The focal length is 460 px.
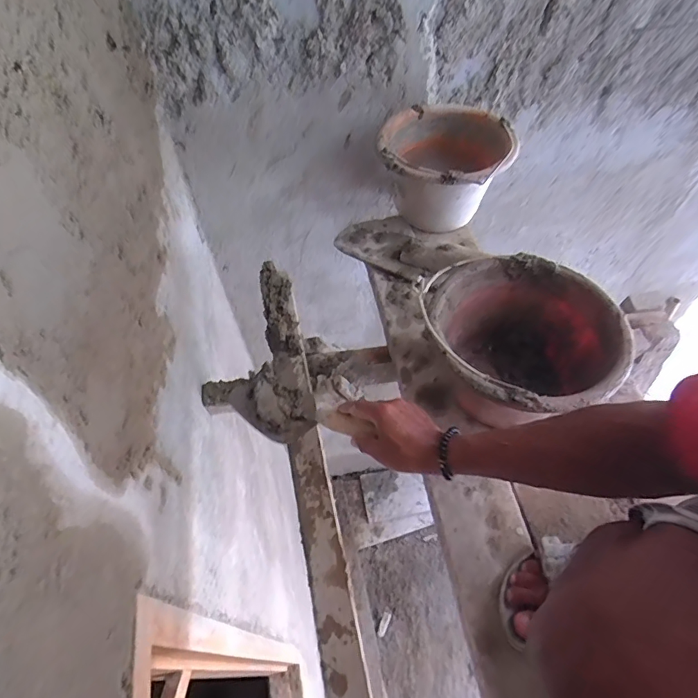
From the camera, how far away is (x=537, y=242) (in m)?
1.517

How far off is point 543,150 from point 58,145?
43.72 inches

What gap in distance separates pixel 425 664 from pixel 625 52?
8.551 feet

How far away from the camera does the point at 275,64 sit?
854 millimetres

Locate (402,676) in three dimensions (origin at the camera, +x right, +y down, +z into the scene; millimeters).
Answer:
(265, 1618, 2274)

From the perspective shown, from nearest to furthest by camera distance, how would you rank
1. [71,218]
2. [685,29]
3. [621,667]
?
1. [621,667]
2. [71,218]
3. [685,29]

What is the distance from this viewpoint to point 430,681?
89.60 inches

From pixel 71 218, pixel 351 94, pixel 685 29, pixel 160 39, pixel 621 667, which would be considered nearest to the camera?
pixel 621 667

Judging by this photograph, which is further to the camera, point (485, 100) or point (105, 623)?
point (485, 100)

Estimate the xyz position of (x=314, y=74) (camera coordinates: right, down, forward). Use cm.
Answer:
(-6.6, -52.6, 88.0)

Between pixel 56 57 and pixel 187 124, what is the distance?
0.489 meters

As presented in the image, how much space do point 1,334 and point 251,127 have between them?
0.762 m

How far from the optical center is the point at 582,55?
1.016 m

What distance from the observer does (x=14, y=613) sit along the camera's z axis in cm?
26.8

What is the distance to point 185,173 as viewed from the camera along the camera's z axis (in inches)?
38.39

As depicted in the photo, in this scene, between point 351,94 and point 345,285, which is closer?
point 351,94

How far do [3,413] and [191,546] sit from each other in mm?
424

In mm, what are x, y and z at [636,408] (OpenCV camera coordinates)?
(248, 51, 396)

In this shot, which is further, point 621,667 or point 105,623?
point 105,623

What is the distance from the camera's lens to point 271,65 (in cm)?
85.3

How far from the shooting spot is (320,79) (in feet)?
2.915

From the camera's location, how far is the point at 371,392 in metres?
0.842

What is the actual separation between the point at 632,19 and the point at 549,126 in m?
0.241
